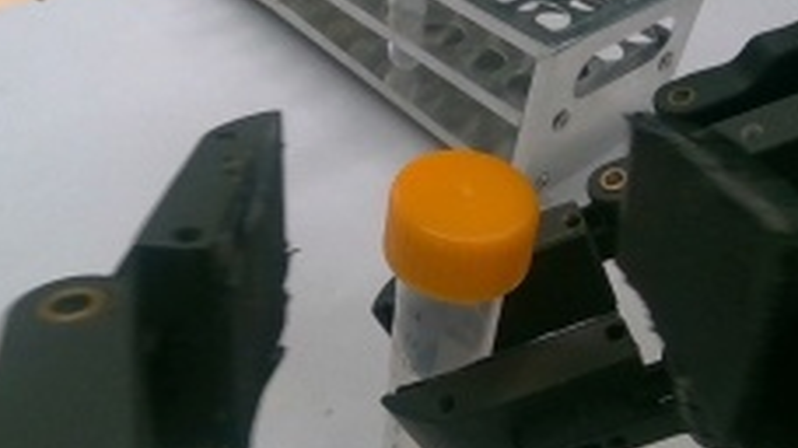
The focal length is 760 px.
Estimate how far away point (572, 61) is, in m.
0.261
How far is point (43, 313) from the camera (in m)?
0.069
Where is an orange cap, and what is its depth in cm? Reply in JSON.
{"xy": [463, 201], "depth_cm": 10.6}
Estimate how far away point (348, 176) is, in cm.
30.6
